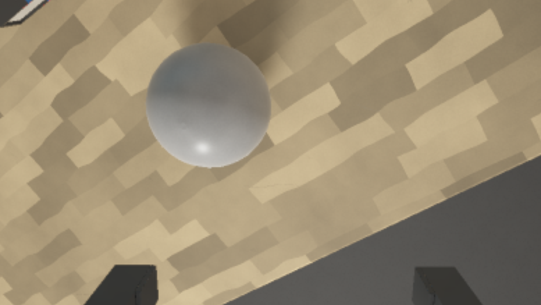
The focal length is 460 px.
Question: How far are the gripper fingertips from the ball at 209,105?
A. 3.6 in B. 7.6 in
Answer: A

